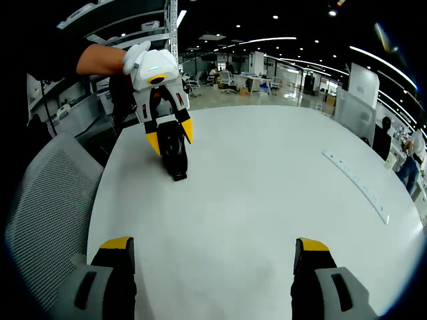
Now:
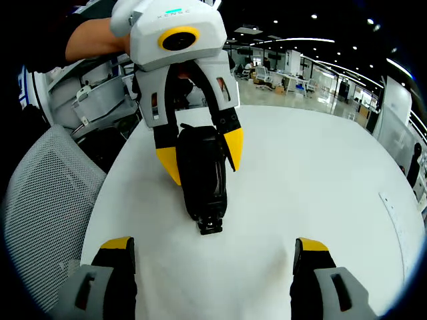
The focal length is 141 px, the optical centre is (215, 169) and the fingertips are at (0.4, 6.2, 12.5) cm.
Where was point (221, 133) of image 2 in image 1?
[180, 122]
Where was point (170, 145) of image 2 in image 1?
[153, 131]
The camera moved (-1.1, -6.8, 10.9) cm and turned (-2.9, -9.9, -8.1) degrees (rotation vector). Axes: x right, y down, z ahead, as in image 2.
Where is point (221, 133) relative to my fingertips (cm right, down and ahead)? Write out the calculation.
Match in image 1: (180, 122)
Lens distortion: too large to triangulate
Depth ≈ 13.4 cm
Right of the camera ≈ 0.6 cm
Down from the camera ≈ -3.6 cm
From the fingertips = (right, down, depth) - fingertips = (0.6, -3.6, 13.4) - (0.4, 6.2, 12.5) = (0.2, -9.8, 0.9) cm
If I closed now, would that point be between the fingertips? no
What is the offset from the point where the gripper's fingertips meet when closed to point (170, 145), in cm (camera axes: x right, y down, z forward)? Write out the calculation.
Match in image 1: (153, 131)
Lens distortion: too large to triangulate
Depth ≈ 13.1 cm
Right of the camera ≈ -4.3 cm
Down from the camera ≈ -2.4 cm
From the fingertips = (right, down, depth) - fingertips = (-4.3, -2.4, 13.1) - (0.4, 6.2, 12.5) = (-4.7, -8.6, 0.6) cm
If I closed now, would that point be between the fingertips? no
